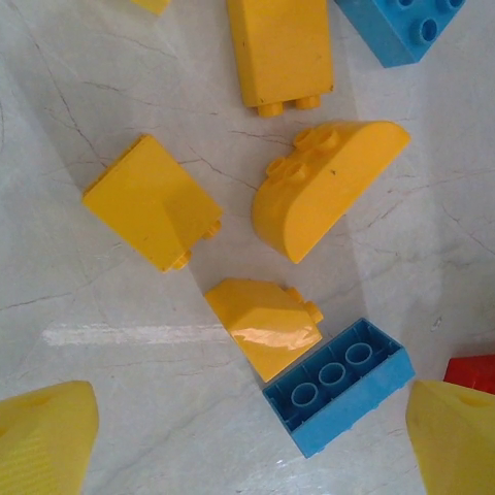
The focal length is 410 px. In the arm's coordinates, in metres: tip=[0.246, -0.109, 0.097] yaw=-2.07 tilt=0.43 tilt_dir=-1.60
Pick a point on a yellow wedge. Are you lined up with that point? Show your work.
Yellow wedge: at (150, 201)
Going straight down, the gripper lands at: (174, 287)
Gap right in the image ≈ -0.011 m
Gap up in the image ≈ 0.039 m
Image right, in the arm's axes = (cos(yaw), sin(yaw)) = (cos(-2.07), sin(-2.07)) = (-0.479, -0.878)
Image up, in the arm's axes = (-sin(yaw), cos(yaw)) = (0.878, -0.479)
Move = gap right * image right + gap up * image up = -0.011 * (-0.479, -0.878) + 0.039 * (0.878, -0.479) = (0.040, -0.009) m
Goal = tip + move = (0.246, -0.109) + (0.040, -0.009) = (0.286, -0.118) m
Length of the move = sqrt(0.040^2 + (-0.009)^2) = 0.041 m
Lined up (within 0.02 m)? 0.041 >= 0.02, so no
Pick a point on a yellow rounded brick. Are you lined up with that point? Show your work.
Yellow rounded brick: at (322, 191)
Going straight down, the gripper lands at: (174, 287)
Gap right in the image ≈ 0.046 m
Gap up in the image ≈ 0.041 m
Image right, in the arm's axes = (cos(yaw), sin(yaw)) = (cos(-2.07), sin(-2.07)) = (-0.479, -0.878)
Image up, in the arm's axes = (-sin(yaw), cos(yaw)) = (0.878, -0.479)
Move = gap right * image right + gap up * image up = 0.046 * (-0.479, -0.878) + 0.041 * (0.878, -0.479) = (0.014, -0.060) m
Goal = tip + move = (0.246, -0.109) + (0.014, -0.060) = (0.260, -0.169) m
Length of the move = sqrt(0.014^2 + (-0.060)^2) = 0.062 m
Lined up (within 0.02 m)? 0.062 >= 0.02, so no
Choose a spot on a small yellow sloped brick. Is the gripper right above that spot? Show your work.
Small yellow sloped brick: at (263, 325)
Going straight down, the gripper lands at: (174, 287)
Gap right in the image ≈ 0.024 m
Gap up in the image ≈ -0.007 m
Image right, in the arm's axes = (cos(yaw), sin(yaw)) = (cos(-2.07), sin(-2.07)) = (-0.479, -0.878)
Image up, in the arm's axes = (-sin(yaw), cos(yaw)) = (0.878, -0.479)
Move = gap right * image right + gap up * image up = 0.024 * (-0.479, -0.878) + (-0.007) * (0.878, -0.479) = (-0.018, -0.018) m
Goal = tip + move = (0.246, -0.109) + (-0.018, -0.018) = (0.228, -0.127) m
Length of the move = sqrt((-0.018)^2 + (-0.018)^2) = 0.025 m
Lined up (within 0.02 m)? 0.025 >= 0.02, so no
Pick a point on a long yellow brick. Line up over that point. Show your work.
Long yellow brick: at (281, 52)
Going straight down, the gripper lands at: (174, 287)
Gap right in the image ≈ 0.037 m
Gap up in the image ≈ 0.087 m
Image right, in the arm's axes = (cos(yaw), sin(yaw)) = (cos(-2.07), sin(-2.07)) = (-0.479, -0.878)
Image up, in the arm's axes = (-sin(yaw), cos(yaw)) = (0.878, -0.479)
Move = gap right * image right + gap up * image up = 0.037 * (-0.479, -0.878) + 0.087 * (0.878, -0.479) = (0.059, -0.074) m
Goal = tip + move = (0.246, -0.109) + (0.059, -0.074) = (0.305, -0.183) m
Length of the move = sqrt(0.059^2 + (-0.074)^2) = 0.095 m
Lined up before the move (within 0.02 m)? 0.095 >= 0.02, so no
